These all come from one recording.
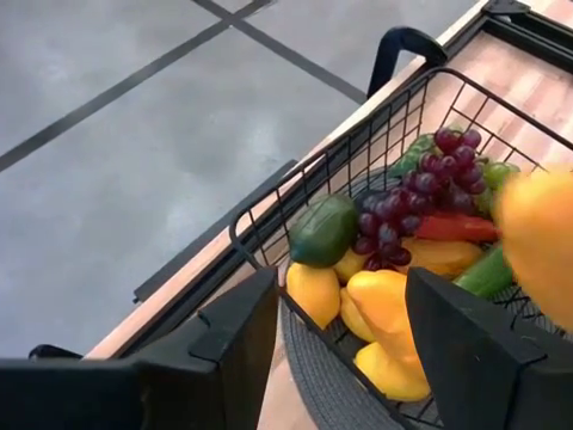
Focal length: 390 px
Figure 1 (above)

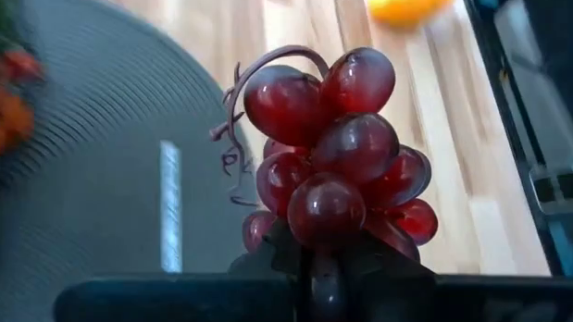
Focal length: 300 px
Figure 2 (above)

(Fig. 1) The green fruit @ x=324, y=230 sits 336 millimeters from the camera.
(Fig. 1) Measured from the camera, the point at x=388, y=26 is 1966 millimeters away.
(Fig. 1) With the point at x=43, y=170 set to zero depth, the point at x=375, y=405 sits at -1206 millimeters.
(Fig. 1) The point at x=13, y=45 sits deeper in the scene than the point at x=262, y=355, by 1814 millimeters.
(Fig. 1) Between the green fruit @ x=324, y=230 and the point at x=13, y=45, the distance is 2192 millimeters.
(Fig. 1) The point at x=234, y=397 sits 66 millimeters from the camera.
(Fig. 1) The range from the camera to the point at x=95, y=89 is 1759 millimeters.
